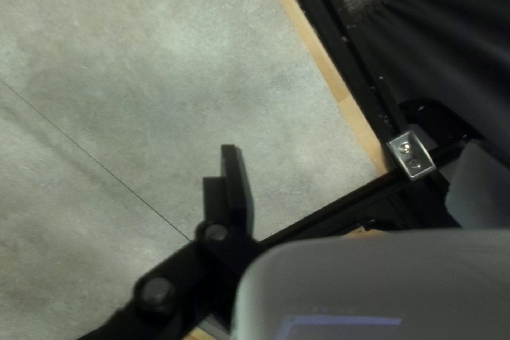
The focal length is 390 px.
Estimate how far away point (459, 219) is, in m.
0.148
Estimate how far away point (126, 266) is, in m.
0.351
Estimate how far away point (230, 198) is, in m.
0.114
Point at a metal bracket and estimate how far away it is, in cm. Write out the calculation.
Location: (405, 145)
Edges: (398, 135), (424, 175)
Span in the image = √((424 − 398)² + (175 − 135)²) = 48 px
Physical span ≈ 3.4 cm
Depth = focal length × physical span / span in the image = 390 × 3.4 / 48 = 27.6 cm
